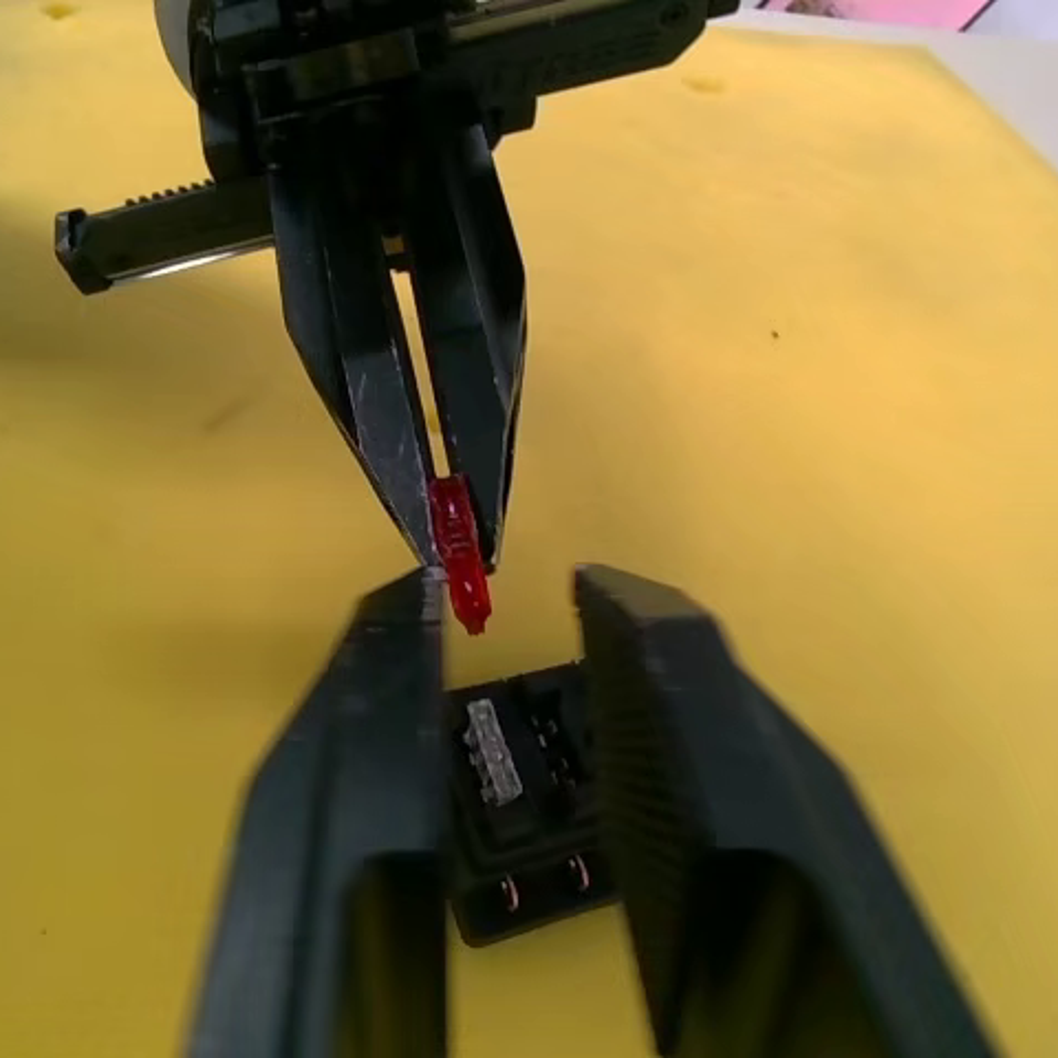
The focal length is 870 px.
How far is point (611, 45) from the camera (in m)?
0.146
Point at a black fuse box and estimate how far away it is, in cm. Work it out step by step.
Location: (530, 865)
Opposite edges: (500, 681), (537, 925)
Size in pixels = √((537 - 500)² + (925 - 681)²) = 247 px
Actual size ≈ 4.7 cm
Depth = focal length × actual size / size in pixels = 870 × 4.7 / 247 = 16.6 cm
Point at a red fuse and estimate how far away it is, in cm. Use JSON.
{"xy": [450, 512], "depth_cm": 11.8}
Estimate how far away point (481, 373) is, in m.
0.130
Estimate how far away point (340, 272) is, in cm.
13.6
